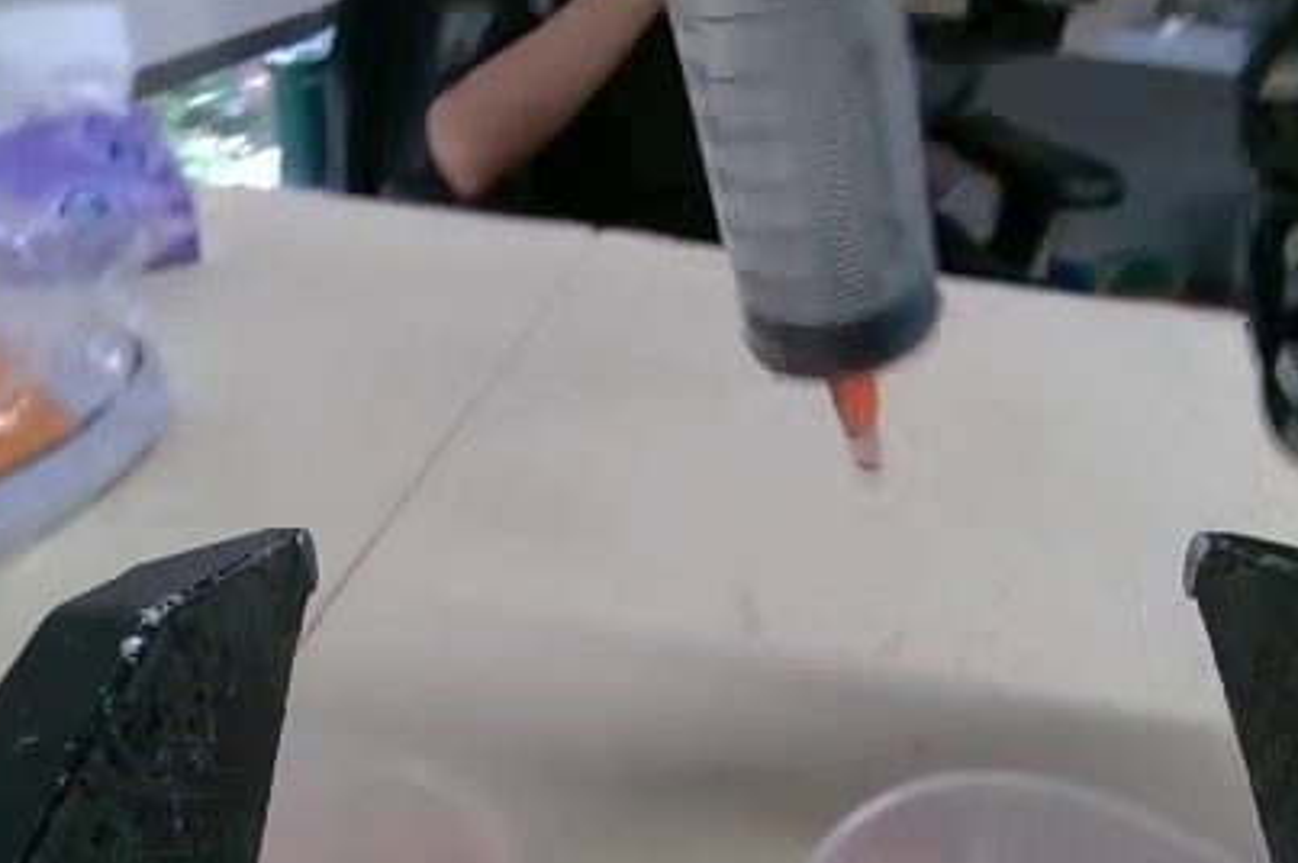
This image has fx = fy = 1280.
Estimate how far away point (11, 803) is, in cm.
6.1
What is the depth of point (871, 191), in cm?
26.8
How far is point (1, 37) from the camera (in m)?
0.655
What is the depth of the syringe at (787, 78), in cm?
26.2
